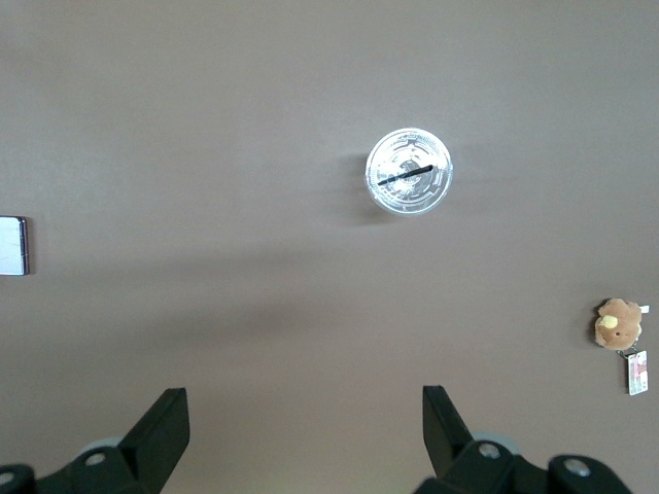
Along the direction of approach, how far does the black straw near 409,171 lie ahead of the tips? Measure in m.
0.30
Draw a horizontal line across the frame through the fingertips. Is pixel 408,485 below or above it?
Below
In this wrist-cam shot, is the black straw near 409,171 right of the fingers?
Yes
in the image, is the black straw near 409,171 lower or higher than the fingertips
Higher
